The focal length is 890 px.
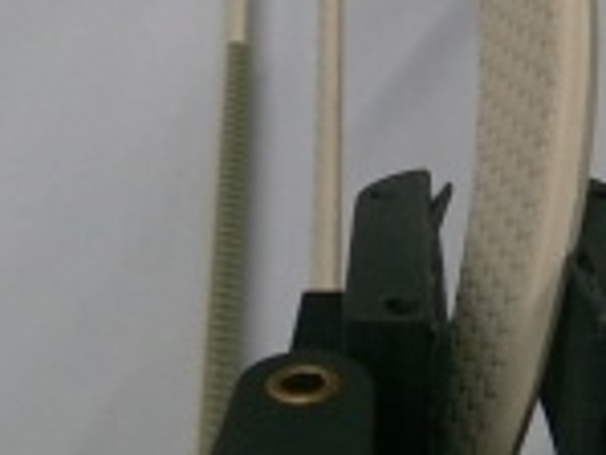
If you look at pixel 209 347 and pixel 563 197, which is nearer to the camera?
pixel 563 197

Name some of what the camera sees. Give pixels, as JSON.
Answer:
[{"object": "hanger", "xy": [534, 54]}]

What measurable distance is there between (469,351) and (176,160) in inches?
5.47

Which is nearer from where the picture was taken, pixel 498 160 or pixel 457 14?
pixel 498 160

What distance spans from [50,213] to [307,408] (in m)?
0.160

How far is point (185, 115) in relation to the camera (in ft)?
0.738

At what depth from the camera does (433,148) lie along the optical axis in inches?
8.07

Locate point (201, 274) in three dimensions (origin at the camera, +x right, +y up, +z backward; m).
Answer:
(-0.022, -0.010, -0.200)

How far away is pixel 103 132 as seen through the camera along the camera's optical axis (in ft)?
0.746

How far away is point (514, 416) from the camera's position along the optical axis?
3.38 inches

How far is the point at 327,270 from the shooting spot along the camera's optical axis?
19.2 cm

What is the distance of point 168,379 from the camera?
0.619ft

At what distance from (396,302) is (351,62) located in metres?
0.149

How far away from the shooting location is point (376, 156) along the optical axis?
20.7cm

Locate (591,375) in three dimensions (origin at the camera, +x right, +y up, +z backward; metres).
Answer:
(0.027, -0.014, -0.079)

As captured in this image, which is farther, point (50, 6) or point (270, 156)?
point (50, 6)

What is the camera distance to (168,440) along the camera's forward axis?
0.596 feet

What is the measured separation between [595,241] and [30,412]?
0.140 m
